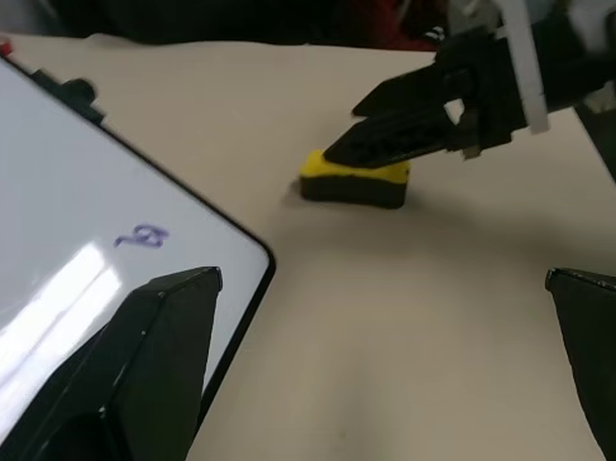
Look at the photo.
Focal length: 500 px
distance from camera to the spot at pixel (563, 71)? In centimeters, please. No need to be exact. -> ~24 cm
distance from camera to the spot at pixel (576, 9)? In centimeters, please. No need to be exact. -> ~24 cm
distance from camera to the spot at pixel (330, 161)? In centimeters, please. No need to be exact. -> ~29 cm
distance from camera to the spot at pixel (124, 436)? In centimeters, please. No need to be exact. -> ~6 cm
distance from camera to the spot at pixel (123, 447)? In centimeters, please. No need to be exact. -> ~6 cm
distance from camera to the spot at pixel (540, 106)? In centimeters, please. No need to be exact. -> ~24 cm
